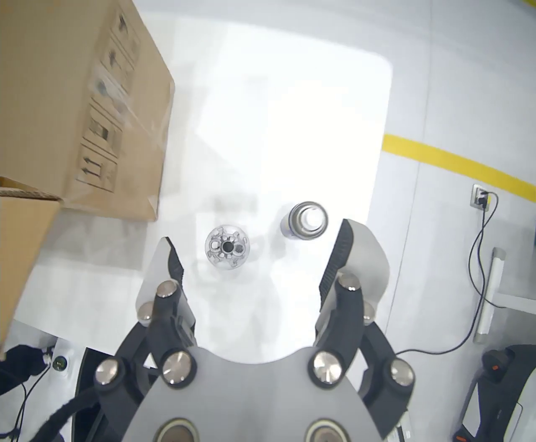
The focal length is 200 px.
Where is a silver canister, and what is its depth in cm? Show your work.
Position in the image: (304, 219)
Edges: (304, 201), (304, 240)
Size in the image = 240 - 201 = 39 px
Physical size: about 4.4 cm
Depth = focal length * physical size / size in the image = 200 * 4.4 / 39 = 22.6 cm
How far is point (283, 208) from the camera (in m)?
0.33
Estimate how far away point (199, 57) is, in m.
0.34
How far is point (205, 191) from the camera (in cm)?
33.3
